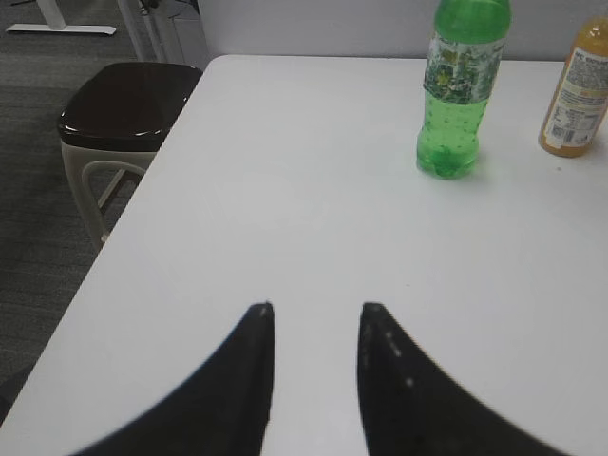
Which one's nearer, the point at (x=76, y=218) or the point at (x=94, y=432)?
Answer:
Pretty sure it's the point at (x=94, y=432).
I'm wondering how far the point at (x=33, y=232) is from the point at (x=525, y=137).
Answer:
Looks like 1376 mm.
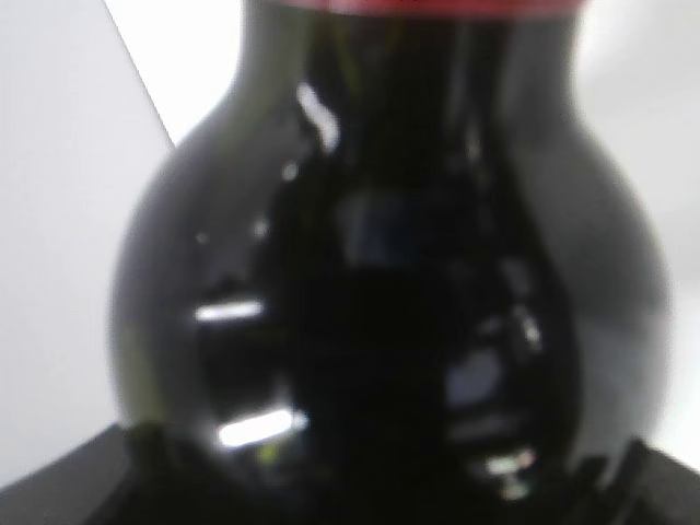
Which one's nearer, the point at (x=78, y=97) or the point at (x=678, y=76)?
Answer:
Pretty sure it's the point at (x=678, y=76).
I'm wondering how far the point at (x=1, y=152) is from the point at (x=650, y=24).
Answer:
Looks like 344 mm.
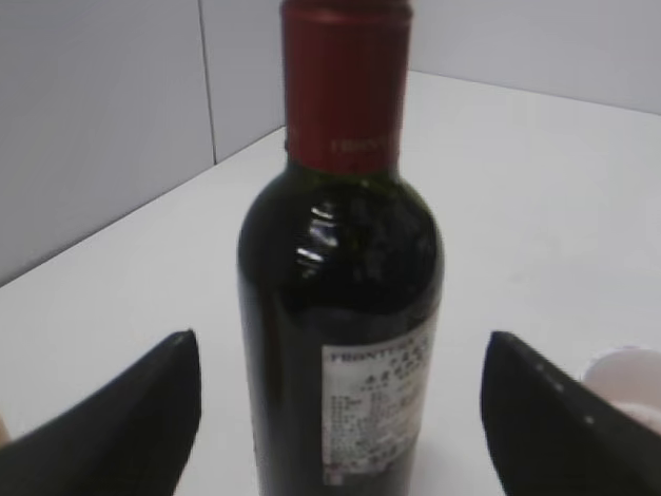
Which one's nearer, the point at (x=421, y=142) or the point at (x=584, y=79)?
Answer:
Pretty sure it's the point at (x=421, y=142).
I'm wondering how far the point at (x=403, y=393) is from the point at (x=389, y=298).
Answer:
Looks like 38 mm.
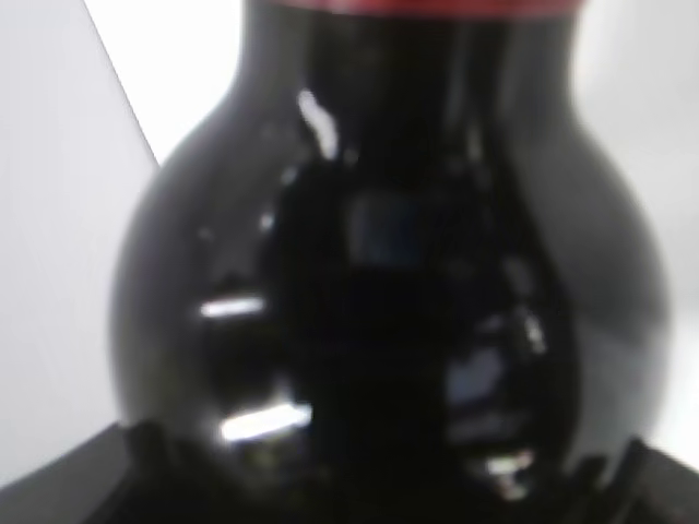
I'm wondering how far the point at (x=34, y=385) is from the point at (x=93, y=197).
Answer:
Looks like 118 mm.
